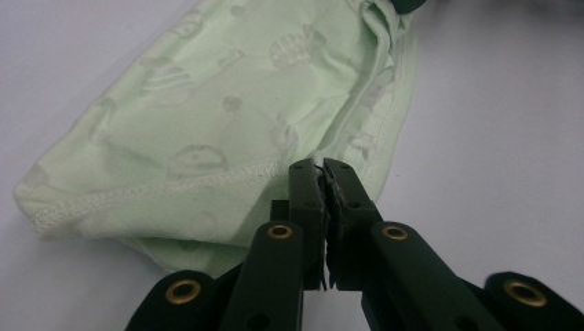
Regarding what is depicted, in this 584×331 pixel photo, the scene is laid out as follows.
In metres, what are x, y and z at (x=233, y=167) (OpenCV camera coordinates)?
(-0.019, 0.001, 0.096)

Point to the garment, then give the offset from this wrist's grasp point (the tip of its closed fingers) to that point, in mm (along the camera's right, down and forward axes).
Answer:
[208, 116], offset (-39, -25, -7)

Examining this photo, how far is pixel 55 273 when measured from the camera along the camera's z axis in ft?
0.342

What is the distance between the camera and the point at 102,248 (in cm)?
11.0

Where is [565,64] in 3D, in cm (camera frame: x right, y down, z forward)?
(18.5, -6.9, 20.1)

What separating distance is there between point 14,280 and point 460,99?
21.8 centimetres

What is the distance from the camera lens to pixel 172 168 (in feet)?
0.301

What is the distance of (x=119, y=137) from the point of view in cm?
9.2

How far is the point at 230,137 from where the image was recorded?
0.102 meters

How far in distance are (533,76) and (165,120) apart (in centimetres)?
22.1

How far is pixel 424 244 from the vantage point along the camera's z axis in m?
0.065

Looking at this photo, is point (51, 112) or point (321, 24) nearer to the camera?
point (51, 112)

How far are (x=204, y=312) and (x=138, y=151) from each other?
0.059 meters

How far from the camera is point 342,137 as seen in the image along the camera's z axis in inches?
5.14

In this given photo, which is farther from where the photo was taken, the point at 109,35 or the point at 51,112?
the point at 109,35

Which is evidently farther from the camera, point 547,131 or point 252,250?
point 547,131

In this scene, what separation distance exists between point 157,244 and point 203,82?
0.215 ft

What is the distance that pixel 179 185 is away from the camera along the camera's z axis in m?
0.090
